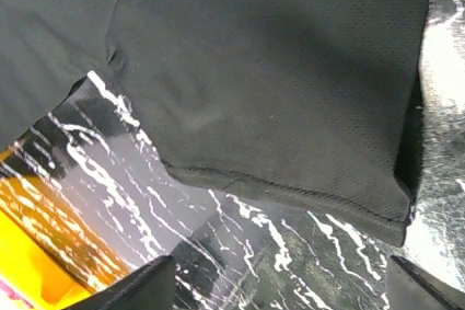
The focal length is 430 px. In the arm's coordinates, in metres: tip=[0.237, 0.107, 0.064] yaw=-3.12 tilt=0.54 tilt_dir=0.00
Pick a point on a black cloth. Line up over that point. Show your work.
Black cloth: pixel (264, 56)
Where the gripper would land: (347, 168)
Gap right in the image ≈ -0.037 m
Gap up in the image ≈ 0.042 m
Image right, in the arm's axes = (cos(yaw), sin(yaw)) = (cos(-3.12), sin(-3.12)) = (-1.000, -0.022)
Image up, in the arm's axes = (-sin(yaw), cos(yaw)) = (0.022, -1.000)
Move = gap right × image right + gap up × image up = -0.037 × (-1.000, -0.022) + 0.042 × (0.022, -1.000) = (0.038, -0.041) m
Goal = tip + move = (0.237, 0.107) + (0.038, -0.041) = (0.275, 0.066) m
Length of the move = √(0.038² + (-0.041)²) = 0.056 m
Lined up to begin with (within 0.02 m)? 0.056 ≥ 0.02, so no
